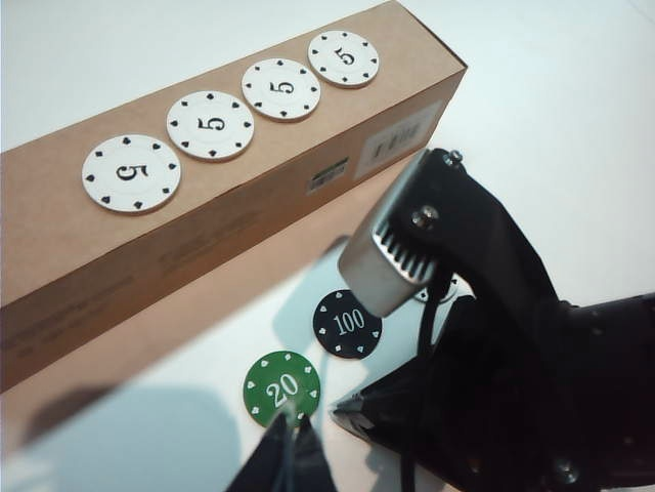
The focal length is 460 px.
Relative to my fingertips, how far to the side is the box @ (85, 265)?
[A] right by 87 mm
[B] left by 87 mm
B
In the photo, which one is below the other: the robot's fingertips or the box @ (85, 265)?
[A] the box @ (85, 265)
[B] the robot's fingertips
B
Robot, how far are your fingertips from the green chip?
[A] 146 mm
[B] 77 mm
A
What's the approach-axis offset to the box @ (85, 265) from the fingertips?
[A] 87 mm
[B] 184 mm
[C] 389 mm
A
